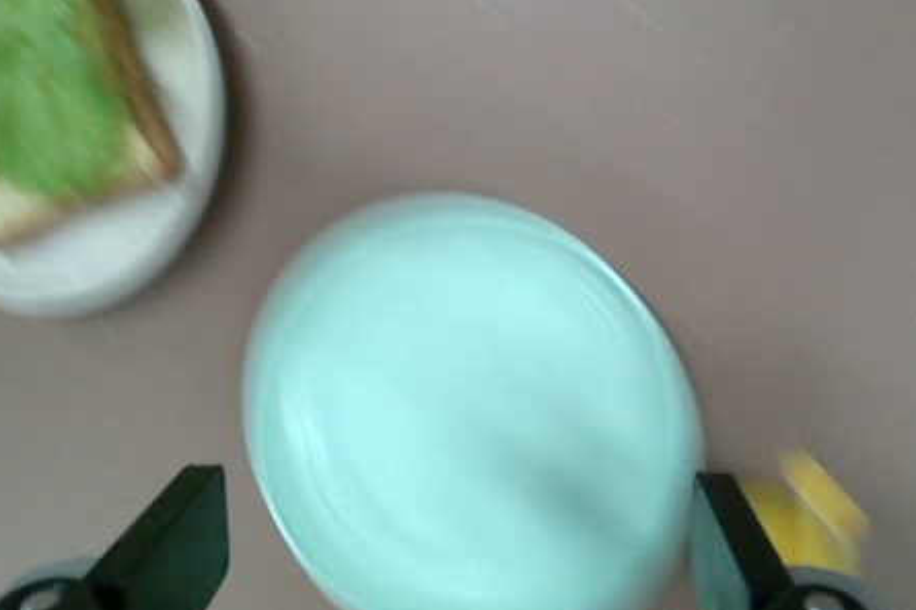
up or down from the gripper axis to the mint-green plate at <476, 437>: Down.
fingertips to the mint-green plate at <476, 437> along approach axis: 198 mm.
